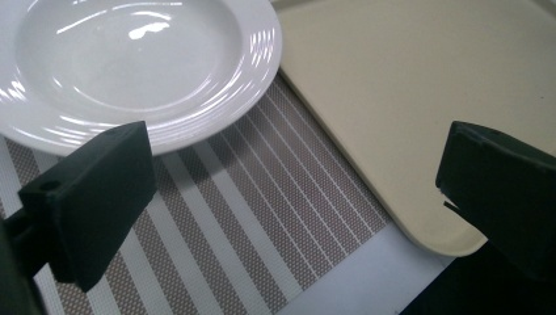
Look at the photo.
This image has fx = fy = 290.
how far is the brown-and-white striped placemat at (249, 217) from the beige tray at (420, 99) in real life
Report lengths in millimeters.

188 millimeters.

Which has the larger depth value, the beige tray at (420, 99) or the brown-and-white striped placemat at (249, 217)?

The beige tray.

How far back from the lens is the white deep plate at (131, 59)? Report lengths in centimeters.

22.3 centimeters.

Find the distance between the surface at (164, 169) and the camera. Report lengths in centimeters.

19.1 centimeters.

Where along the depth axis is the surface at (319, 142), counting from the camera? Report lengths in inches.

8.8 inches.

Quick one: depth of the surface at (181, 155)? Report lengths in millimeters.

198 millimeters.

